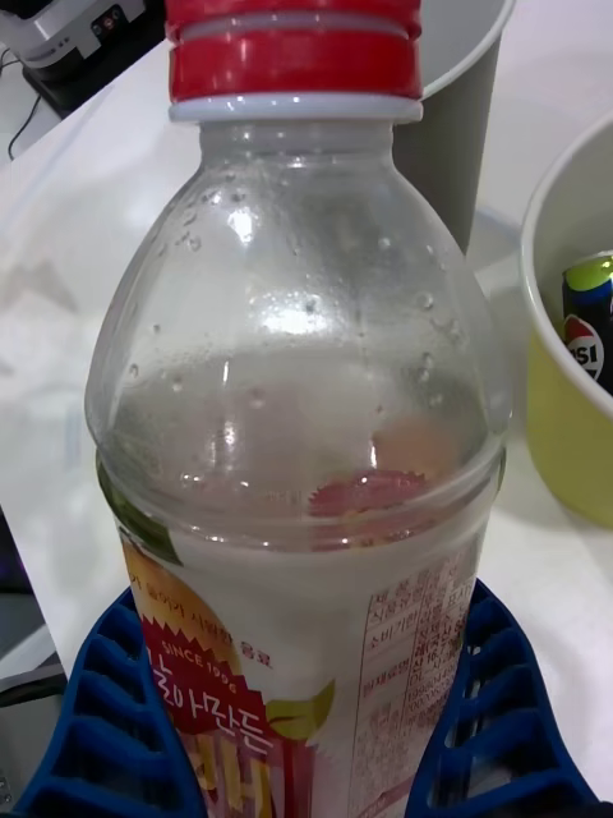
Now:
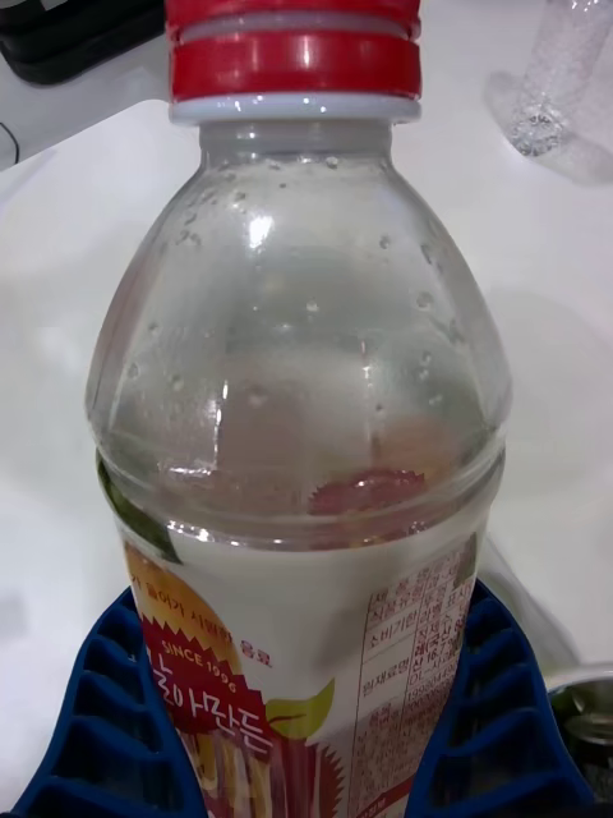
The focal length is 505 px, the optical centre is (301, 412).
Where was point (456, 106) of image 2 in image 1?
out of view
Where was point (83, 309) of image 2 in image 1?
[156, 186]
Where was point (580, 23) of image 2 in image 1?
out of view
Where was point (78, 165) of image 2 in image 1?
[133, 89]
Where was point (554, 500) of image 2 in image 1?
out of view
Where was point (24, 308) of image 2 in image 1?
[106, 200]
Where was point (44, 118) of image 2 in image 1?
hidden
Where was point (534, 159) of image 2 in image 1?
out of view
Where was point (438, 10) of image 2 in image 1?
out of view
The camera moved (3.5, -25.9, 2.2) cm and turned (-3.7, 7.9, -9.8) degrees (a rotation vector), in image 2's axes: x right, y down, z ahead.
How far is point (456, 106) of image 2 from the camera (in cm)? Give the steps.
In image 1: out of view, so can't triangulate
Estimated depth ≈ 64.7 cm
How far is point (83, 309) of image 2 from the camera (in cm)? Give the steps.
In image 1: (156, 186)
Lens distortion: small
With the camera's turn undone = (156, 186) rotated by (3.7, -7.9, 9.8) degrees = (119, 104)
Shift in y = 104 − 309 = -205 px
Pixels from centre = 104 − 412 = -308 px
Depth = (focal length × move down − pixels from centre × move ahead) / shift = (505 × (-25.9) − (-308) × 2.2) / (-205) = (-13079.5 − (-677.6)) / (-205) = -12401.9 / (-205) = 60.5 cm
